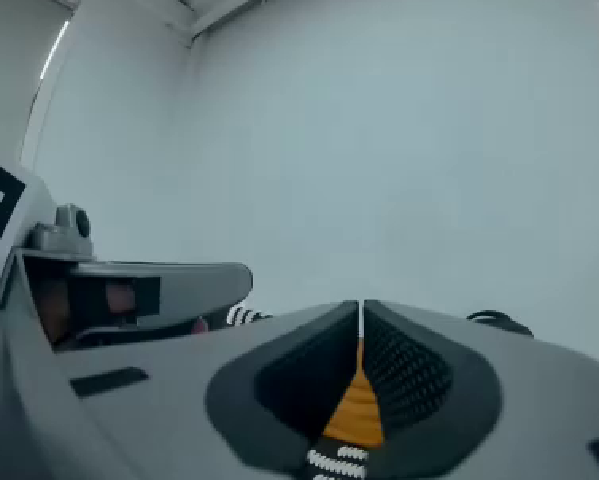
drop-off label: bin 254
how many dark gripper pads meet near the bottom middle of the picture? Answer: two pads
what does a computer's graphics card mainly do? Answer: it handles drawing images and video for the screen.
What depth does the camera see the point at 382,193 at? In centimetres, please. Tell me briefly. Answer: The camera is 87cm from the point at 382,193.
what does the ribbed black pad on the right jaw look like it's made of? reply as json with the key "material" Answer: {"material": "rubber"}
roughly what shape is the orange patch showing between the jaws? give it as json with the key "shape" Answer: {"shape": "triangle"}
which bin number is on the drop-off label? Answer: bin 254
Quick one: depth of the white wall @ 452,120? In centimetres, please. Tell me briefly. Answer: Maybe 69cm.
